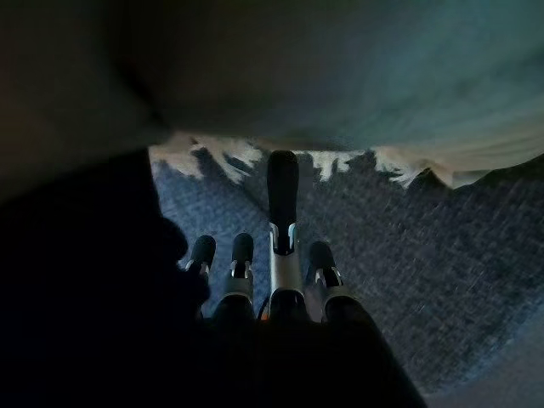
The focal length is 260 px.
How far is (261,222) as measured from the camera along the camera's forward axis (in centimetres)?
38.5

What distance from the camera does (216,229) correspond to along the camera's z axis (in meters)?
0.352

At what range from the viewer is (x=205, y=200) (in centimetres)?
38.2

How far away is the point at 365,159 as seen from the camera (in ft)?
0.955

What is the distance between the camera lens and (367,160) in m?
0.291

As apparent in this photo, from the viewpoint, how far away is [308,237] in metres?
0.355
